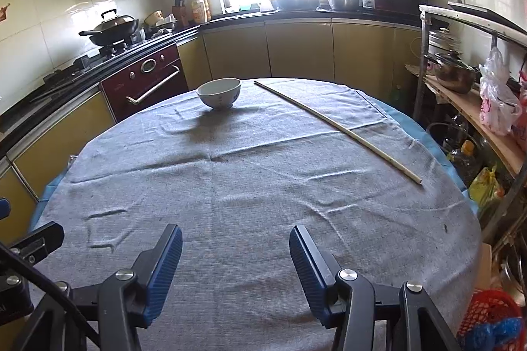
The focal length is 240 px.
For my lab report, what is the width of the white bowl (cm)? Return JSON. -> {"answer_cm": 10.0}
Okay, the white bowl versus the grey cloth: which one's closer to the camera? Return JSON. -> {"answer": "grey cloth"}
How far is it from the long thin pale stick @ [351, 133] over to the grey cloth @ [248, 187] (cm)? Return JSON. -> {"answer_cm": 22.6}
